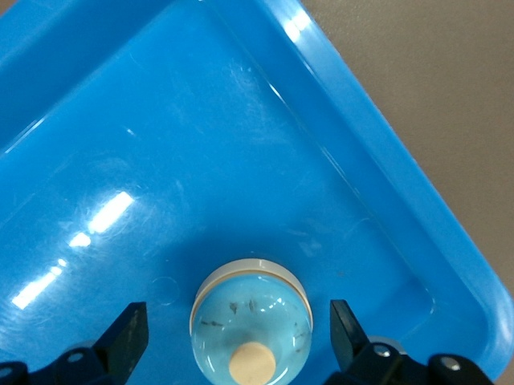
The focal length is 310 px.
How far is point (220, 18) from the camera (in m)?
0.150
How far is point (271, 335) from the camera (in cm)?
13.5
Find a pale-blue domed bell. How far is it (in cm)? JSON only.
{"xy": [250, 323], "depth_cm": 13.6}
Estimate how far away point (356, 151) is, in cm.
14.0
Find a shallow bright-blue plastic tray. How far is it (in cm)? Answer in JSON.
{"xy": [385, 168], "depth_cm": 13.4}
